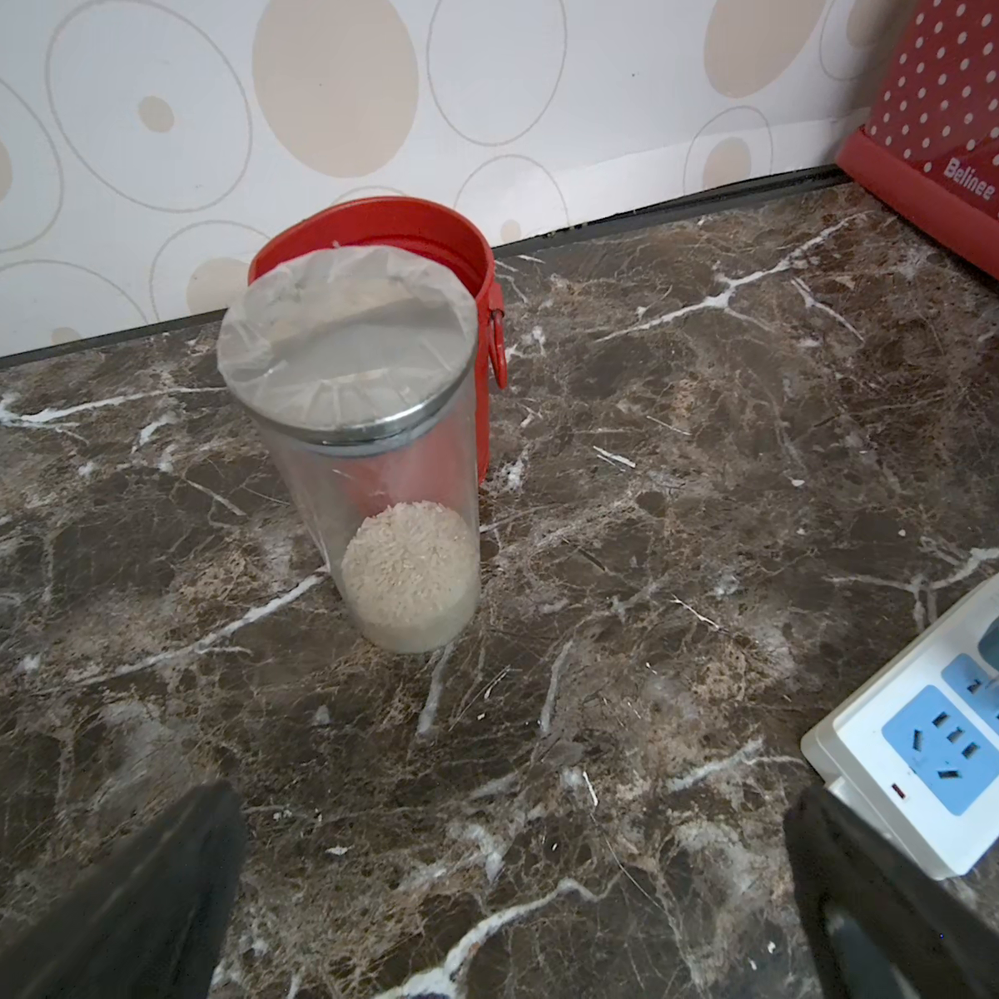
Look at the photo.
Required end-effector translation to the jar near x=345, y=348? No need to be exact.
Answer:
4 cm to the left; 5 cm up; 8 cm forward
